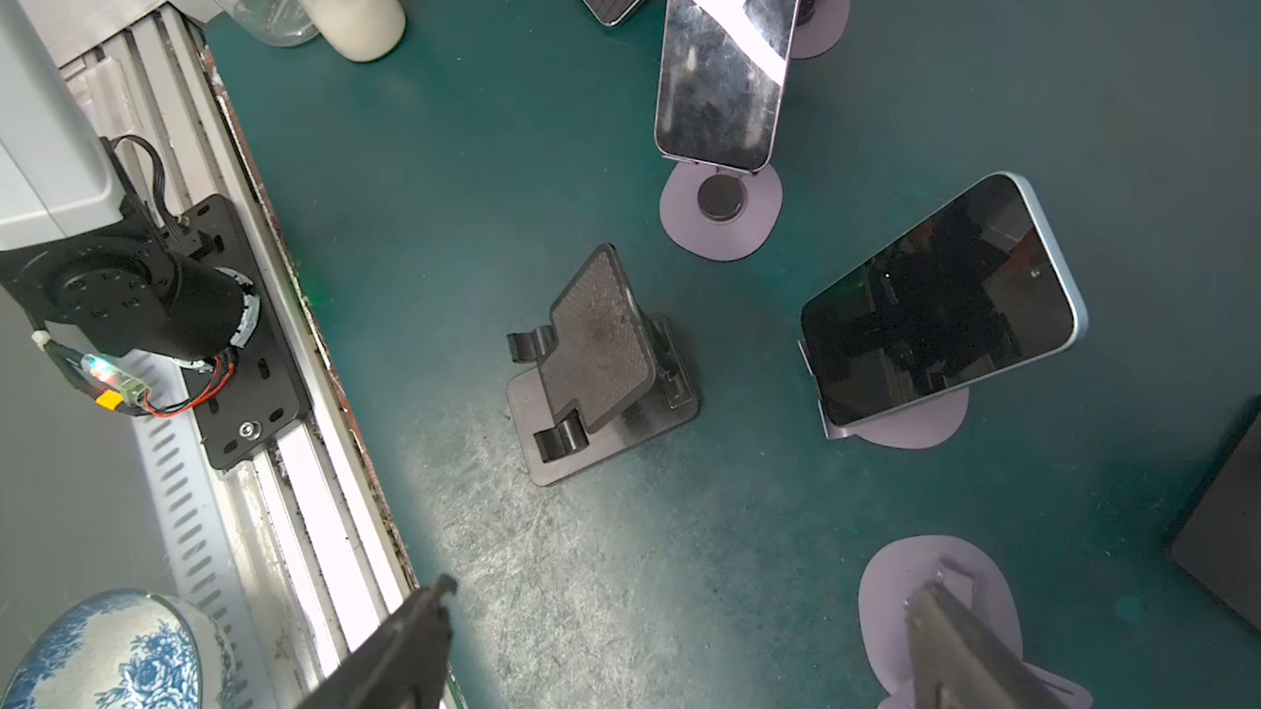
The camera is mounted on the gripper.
The blue-edged phone doesn't move. Which way, right or left, does the lilac stand at (718, 239) need to travel in the image to reach it?
A: right
B: left
A
quick depth q: does the lilac stand at (718, 239) need to go farther from the cam or closer to the cam to get to the blue-edged phone?
A: farther
B: closer
B
The gripper's maximum opening is 49 mm. Is the blue-edged phone narrow enough to go between the fingers?
A: Yes
B: No
B
